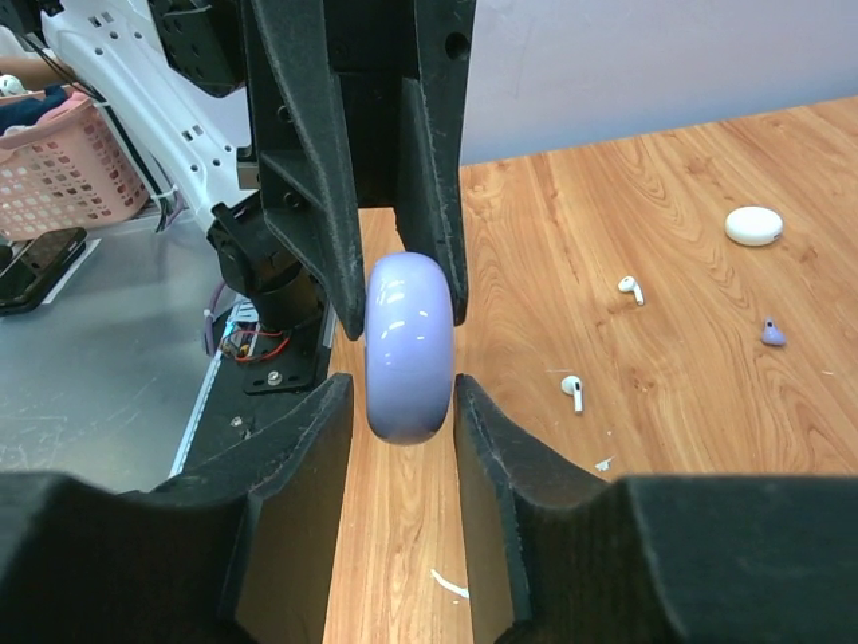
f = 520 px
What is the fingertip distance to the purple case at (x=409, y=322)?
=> around 40 mm
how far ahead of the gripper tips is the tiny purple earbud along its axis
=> around 184 mm
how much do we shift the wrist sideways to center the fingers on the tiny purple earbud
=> right: 290 mm
